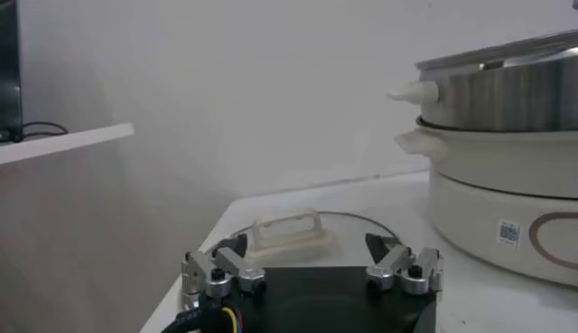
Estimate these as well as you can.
Estimate how far from the lens the spot at pixel (249, 223) is.

53.9 cm.

Depth reading at the spot at pixel (45, 45)?

61.9 cm.

Pick the nearer of the spot at pixel (508, 27) and the spot at pixel (190, 203).

The spot at pixel (508, 27).

Which object, the spot at pixel (272, 100) or the spot at pixel (156, 248), has more distance to the camera?

The spot at pixel (156, 248).

In three-dimensional space, how far apart are the spot at pixel (45, 45) and the spot at pixel (156, 248)?

50.6 cm.

Estimate how far from the lens the spot at pixel (202, 109) is.

63.7 cm.

In the actual world, the spot at pixel (202, 109) is how far from the spot at pixel (249, 223)?

27.2 cm.

